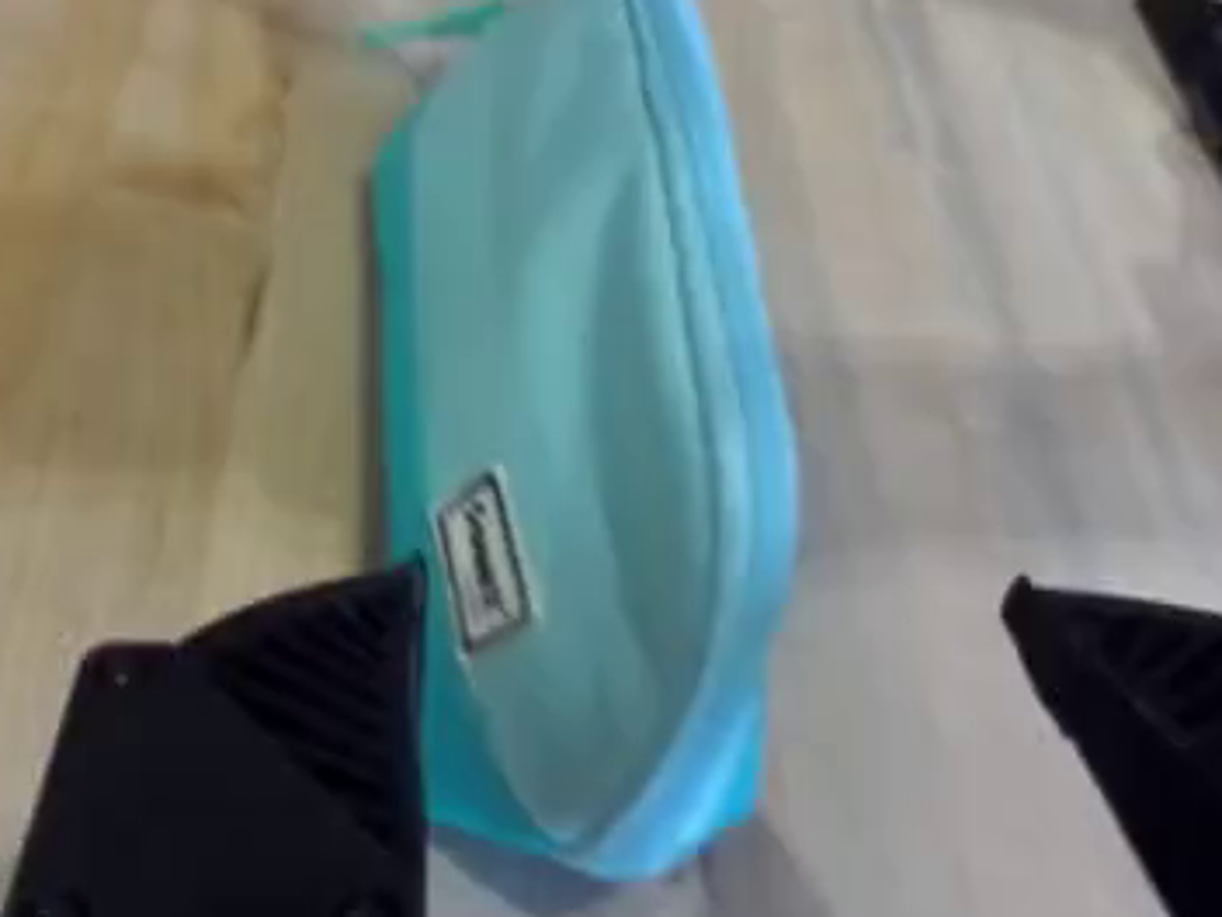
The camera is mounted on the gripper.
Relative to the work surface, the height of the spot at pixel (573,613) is 5.7 cm.
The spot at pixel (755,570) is 8.9 cm above the work surface.
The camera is 23.8 cm above the work surface.
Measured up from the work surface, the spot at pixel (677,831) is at 4.9 cm.
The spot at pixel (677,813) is 5.2 cm above the work surface.
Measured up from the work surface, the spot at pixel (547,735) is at 4.1 cm.
